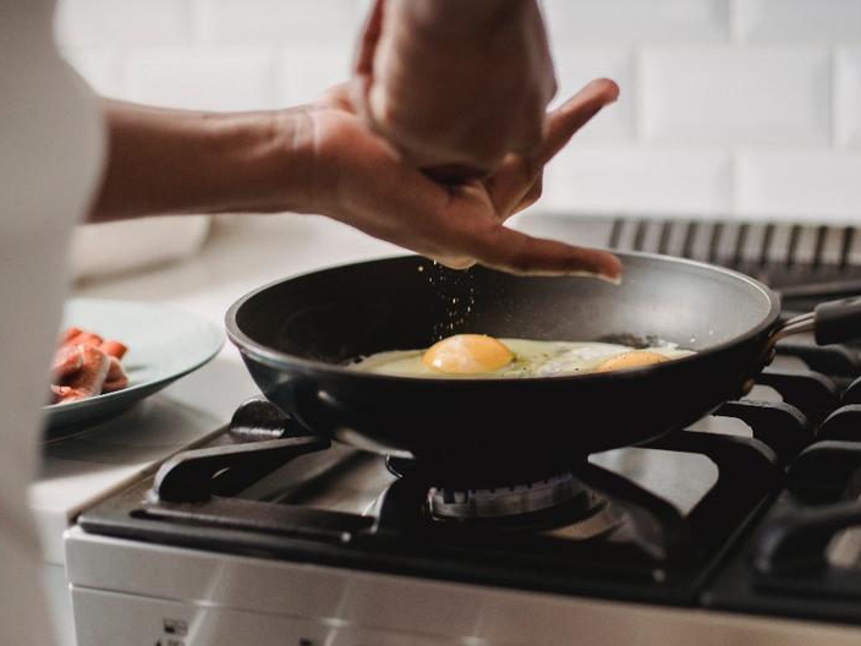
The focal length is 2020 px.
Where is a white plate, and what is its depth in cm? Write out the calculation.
Pixel: (143, 359)
Opposite edges: (45, 411), (197, 316)
Apparent span = √((197 - 45)² + (411 - 316)²) = 179 px
Physical span ≈ 10.6 cm
Depth = focal length · physical span / apparent span = 2020 · 10.6 / 179 = 119.6 cm
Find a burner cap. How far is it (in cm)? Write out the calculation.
Pixel: (504, 498)
Opposite edges: (431, 507), (583, 490)
Apparent span = √((583 - 431)² + (507 - 490)²) = 153 px
Physical span ≈ 7.3 cm
Depth = focal length · physical span / apparent span = 2020 · 7.3 / 153 = 96.4 cm
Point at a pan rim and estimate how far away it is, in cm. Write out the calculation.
Pixel: (517, 382)
Opposite edges: (234, 343), (777, 318)
Apparent span = √((777 - 234)² + (343 - 318)²) = 544 px
Physical span ≈ 24.9 cm
Depth = focal length · physical span / apparent span = 2020 · 24.9 / 544 = 92.5 cm
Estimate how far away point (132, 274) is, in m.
1.486
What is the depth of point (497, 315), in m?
1.150
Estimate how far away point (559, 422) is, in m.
0.895
